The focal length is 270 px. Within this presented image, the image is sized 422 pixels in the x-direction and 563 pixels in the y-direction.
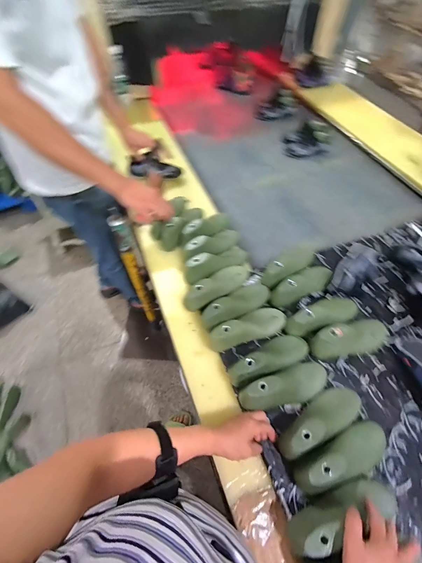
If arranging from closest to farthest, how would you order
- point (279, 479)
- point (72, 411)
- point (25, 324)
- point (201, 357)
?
point (279, 479)
point (201, 357)
point (72, 411)
point (25, 324)

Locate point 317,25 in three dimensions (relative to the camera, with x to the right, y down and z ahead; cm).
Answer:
(57.6, -138.0, 146.8)

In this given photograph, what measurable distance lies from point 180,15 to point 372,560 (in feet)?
6.01

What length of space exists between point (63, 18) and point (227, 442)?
100.3 centimetres

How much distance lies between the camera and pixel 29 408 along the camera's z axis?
4.051 feet

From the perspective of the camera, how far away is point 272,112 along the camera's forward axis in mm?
1325

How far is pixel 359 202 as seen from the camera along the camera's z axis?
97.7 centimetres

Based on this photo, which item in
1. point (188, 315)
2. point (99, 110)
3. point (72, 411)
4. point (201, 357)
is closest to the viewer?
point (201, 357)

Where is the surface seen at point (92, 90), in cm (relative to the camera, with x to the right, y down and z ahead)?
(-35.5, -57.1, 81.3)

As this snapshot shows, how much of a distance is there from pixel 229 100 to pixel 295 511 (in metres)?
1.86

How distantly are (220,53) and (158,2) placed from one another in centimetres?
39.9

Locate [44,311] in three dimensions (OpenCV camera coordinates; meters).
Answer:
(-0.864, 0.157, 1.414)

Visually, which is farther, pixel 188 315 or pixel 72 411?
pixel 72 411

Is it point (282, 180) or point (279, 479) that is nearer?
point (279, 479)

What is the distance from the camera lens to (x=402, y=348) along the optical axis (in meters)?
0.61

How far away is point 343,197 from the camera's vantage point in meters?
0.99

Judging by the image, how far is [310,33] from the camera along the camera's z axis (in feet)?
4.83

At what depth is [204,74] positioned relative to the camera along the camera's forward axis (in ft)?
4.89

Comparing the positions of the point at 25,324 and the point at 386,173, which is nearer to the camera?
the point at 386,173

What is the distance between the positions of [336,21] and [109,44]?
126.5 centimetres

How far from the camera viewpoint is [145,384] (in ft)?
4.14

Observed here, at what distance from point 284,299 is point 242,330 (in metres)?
0.14

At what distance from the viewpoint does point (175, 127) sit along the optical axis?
5.052 ft
